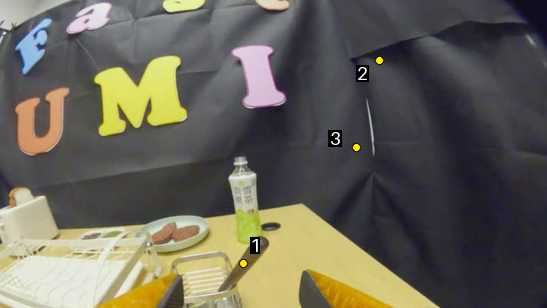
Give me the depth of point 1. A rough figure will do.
Roughly 19 centimeters.

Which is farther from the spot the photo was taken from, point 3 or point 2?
point 3

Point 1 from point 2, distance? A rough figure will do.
That's roughly 95 centimeters.

